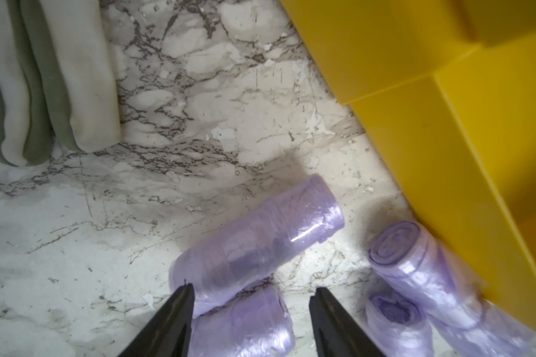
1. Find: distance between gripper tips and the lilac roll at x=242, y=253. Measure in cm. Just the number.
1.9
